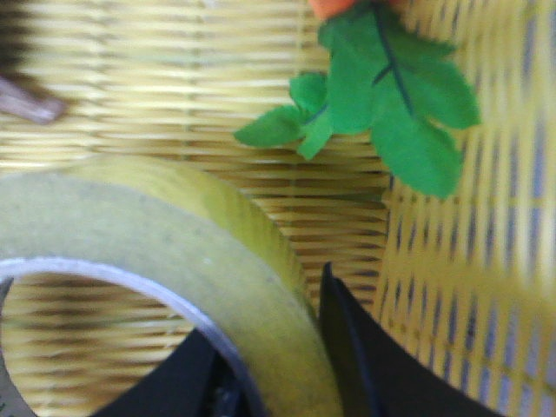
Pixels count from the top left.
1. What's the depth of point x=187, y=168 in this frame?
0.100 metres
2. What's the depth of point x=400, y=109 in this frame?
0.135 metres
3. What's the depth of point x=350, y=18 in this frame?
0.137 metres
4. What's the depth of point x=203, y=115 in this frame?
0.159 metres
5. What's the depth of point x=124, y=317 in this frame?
0.161 metres
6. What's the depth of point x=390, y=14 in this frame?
0.136 metres
